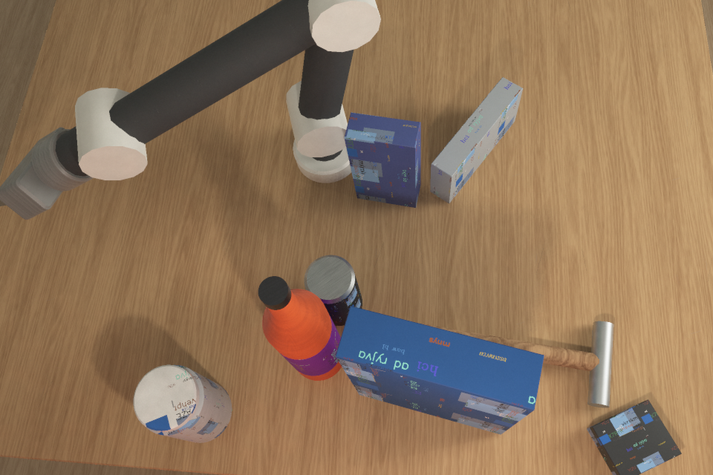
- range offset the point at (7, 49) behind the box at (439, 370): 1.463 m.
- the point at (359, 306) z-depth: 0.885 m.
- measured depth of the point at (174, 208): 1.003 m.
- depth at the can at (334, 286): 0.800 m.
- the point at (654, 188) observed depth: 0.939 m.
